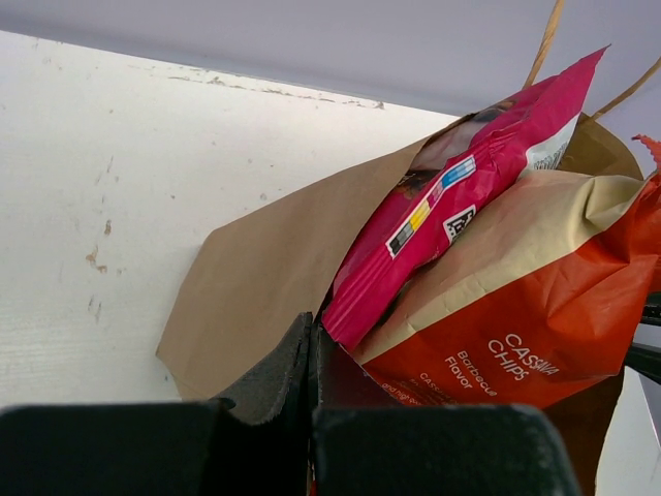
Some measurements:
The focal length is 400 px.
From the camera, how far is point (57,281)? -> 35.4cm
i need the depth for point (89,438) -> 3.2cm
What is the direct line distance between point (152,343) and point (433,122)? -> 49.3cm
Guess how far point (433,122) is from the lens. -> 61.8cm
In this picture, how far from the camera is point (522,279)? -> 12.1cm
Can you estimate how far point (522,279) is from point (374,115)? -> 49.0cm
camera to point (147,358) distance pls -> 36.8cm
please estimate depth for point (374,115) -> 56.8cm
